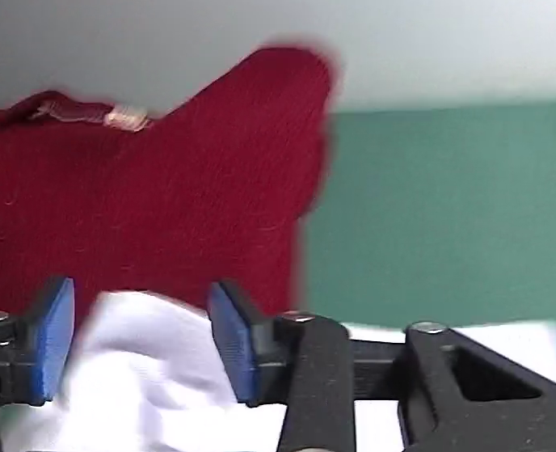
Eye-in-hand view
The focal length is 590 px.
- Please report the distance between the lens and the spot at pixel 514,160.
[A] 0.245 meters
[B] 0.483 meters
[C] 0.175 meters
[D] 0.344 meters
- [D] 0.344 meters
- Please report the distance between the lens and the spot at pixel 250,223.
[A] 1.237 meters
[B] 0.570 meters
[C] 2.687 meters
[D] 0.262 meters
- [D] 0.262 meters
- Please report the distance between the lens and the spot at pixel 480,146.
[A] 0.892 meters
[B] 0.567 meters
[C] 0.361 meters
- [C] 0.361 meters
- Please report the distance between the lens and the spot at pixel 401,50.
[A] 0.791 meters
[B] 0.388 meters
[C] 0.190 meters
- [B] 0.388 meters
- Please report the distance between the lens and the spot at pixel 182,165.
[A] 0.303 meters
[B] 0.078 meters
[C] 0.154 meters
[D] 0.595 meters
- [A] 0.303 meters
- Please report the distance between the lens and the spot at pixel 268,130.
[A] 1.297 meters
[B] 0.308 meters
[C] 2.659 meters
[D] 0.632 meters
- [B] 0.308 meters
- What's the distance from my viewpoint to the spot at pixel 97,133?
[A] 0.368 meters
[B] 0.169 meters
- [A] 0.368 meters
